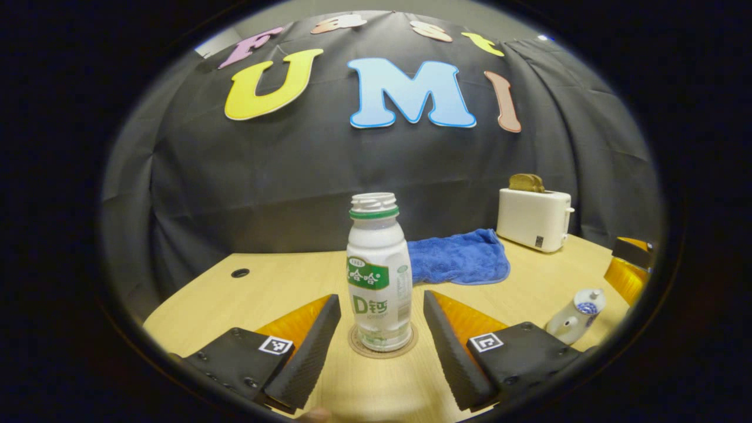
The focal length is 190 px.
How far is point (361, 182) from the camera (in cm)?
46.5
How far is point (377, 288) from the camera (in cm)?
14.0
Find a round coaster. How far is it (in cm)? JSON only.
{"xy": [382, 355], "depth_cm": 16.8}
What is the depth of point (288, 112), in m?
0.396
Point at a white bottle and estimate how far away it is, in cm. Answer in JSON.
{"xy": [379, 275], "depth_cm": 13.8}
